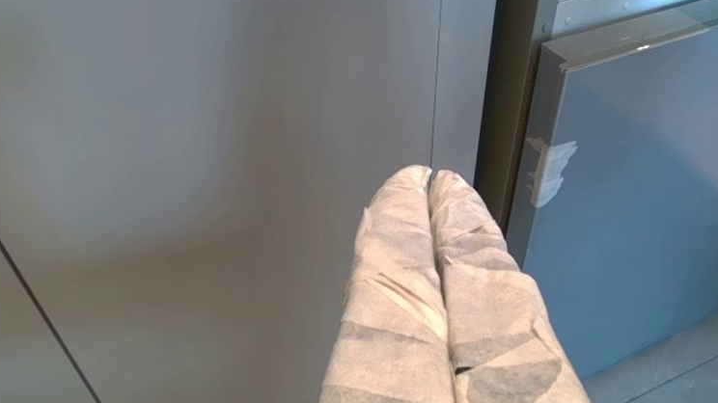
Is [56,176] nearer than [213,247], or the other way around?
[56,176]

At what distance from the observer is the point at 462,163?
78.7 centimetres

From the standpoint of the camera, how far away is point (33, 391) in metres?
0.73

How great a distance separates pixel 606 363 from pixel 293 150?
0.88m

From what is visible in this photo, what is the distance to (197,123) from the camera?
60.0 centimetres

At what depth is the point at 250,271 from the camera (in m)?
0.76

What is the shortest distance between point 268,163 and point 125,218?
150mm

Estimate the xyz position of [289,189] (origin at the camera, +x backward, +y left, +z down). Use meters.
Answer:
(-0.702, 0.078, -0.014)

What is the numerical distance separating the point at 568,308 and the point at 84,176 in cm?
74.0

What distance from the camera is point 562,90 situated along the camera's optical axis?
2.195 feet

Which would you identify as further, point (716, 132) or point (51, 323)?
point (716, 132)

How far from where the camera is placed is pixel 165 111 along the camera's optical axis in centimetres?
57.8

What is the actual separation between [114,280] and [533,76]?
50.6cm

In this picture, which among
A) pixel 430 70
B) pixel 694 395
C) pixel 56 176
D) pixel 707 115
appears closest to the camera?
pixel 56 176

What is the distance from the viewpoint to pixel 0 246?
0.59 metres

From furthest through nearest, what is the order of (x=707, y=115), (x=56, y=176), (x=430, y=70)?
(x=707, y=115) → (x=430, y=70) → (x=56, y=176)

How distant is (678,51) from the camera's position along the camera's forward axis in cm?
71.0

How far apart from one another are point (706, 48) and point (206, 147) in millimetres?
567

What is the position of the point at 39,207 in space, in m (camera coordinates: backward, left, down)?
(-0.584, 0.290, 0.005)

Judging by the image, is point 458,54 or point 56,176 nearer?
point 56,176

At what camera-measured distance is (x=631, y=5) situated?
729 millimetres

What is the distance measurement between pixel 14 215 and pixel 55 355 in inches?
8.06

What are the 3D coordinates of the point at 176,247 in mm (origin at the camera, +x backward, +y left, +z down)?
(-684, 196, 48)
